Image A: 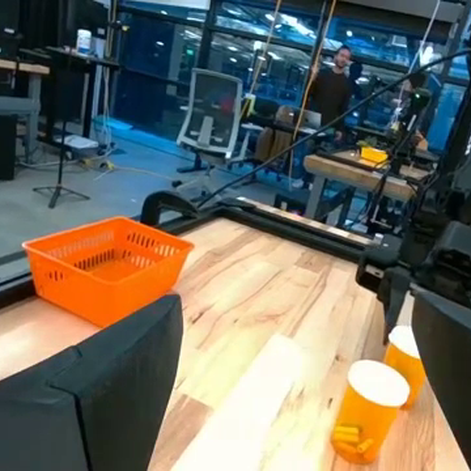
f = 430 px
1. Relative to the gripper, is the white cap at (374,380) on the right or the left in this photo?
right
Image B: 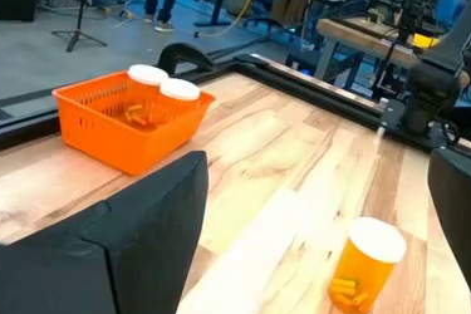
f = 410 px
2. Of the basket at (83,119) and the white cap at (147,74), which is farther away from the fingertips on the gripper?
the white cap
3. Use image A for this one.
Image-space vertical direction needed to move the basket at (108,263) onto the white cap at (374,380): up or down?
down
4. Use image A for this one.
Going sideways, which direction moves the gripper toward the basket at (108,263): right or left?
left
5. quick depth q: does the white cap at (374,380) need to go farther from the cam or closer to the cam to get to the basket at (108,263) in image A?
farther
